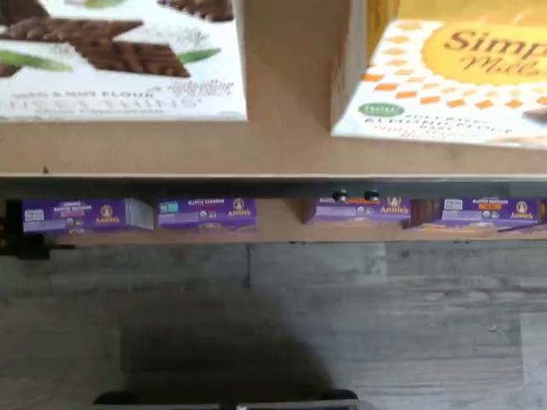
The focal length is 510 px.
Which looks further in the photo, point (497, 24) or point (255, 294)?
point (255, 294)

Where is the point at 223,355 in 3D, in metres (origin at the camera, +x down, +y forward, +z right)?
(0.264, 0.965, -0.107)

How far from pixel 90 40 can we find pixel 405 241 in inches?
34.78

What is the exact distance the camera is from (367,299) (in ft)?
3.219

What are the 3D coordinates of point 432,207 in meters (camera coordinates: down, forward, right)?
(-0.011, 0.778, 0.228)

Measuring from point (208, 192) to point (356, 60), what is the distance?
145 millimetres

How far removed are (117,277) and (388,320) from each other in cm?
51.9

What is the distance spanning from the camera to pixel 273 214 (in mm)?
927

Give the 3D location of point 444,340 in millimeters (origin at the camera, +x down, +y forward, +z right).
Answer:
(238, 978, 308)

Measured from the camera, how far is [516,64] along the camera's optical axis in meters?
0.169

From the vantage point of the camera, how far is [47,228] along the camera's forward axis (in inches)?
27.93

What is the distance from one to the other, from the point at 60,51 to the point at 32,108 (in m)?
0.078

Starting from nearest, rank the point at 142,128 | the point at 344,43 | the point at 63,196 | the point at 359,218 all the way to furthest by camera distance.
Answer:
the point at 344,43 → the point at 142,128 → the point at 63,196 → the point at 359,218

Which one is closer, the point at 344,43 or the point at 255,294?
the point at 344,43

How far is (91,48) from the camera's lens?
178mm

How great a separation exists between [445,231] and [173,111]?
2.415 feet

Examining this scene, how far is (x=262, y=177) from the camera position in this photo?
0.277 meters

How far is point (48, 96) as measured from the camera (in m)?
0.227

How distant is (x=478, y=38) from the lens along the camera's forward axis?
155mm

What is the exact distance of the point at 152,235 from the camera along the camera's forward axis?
919 mm

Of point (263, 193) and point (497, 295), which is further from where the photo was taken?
point (497, 295)

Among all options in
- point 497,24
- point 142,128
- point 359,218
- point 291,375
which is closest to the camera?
point 497,24

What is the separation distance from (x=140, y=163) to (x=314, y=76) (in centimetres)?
10.5
